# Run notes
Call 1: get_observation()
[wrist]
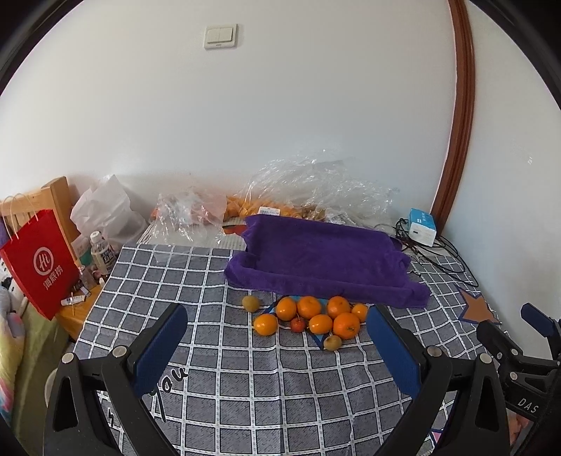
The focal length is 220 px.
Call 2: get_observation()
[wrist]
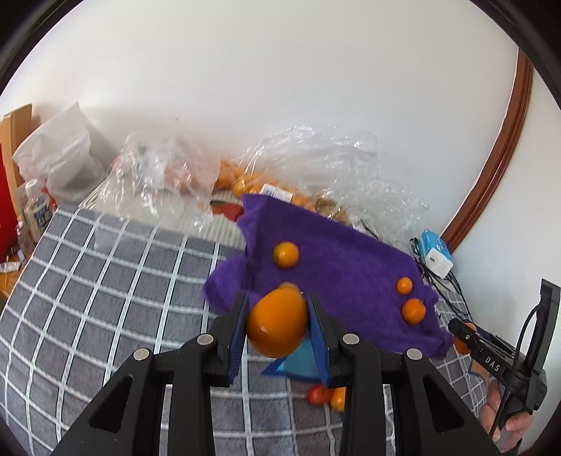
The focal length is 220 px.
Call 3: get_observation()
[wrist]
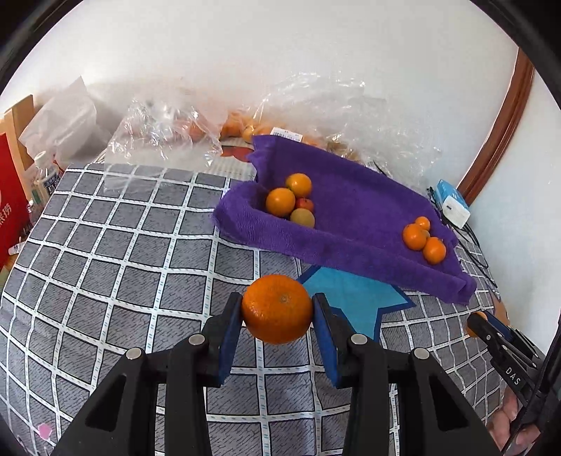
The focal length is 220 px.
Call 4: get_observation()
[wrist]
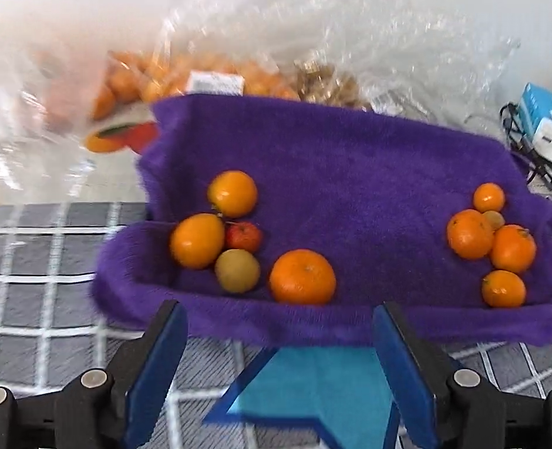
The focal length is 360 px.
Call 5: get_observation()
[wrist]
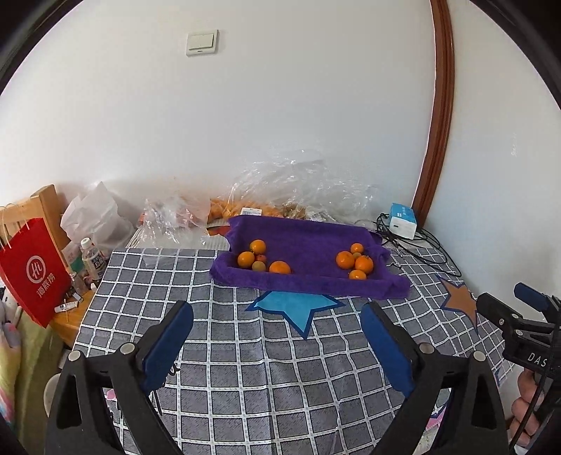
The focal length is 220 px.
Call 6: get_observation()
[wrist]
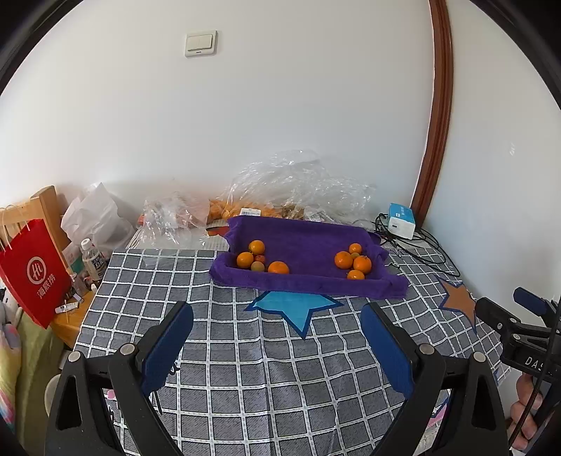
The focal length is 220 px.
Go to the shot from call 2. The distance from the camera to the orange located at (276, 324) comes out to 0.096 meters.
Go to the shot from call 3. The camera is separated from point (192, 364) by 0.061 meters.
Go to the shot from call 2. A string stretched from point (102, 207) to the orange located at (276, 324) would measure 0.269 meters.
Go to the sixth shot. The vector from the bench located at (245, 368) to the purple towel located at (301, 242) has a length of 0.332 meters.
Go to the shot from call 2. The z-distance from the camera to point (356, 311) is 0.270 meters.
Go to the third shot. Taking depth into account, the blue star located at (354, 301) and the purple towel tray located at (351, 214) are 0.134 meters apart.
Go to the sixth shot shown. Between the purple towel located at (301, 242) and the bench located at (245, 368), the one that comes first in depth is the bench.
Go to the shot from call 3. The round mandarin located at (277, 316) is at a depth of 0.100 meters.
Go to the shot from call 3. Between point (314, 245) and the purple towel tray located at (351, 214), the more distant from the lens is the purple towel tray located at (351, 214).
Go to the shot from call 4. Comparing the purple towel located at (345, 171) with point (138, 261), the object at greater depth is the purple towel located at (345, 171).
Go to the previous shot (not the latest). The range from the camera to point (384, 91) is 0.491 meters.
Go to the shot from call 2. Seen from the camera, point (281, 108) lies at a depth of 0.372 meters.
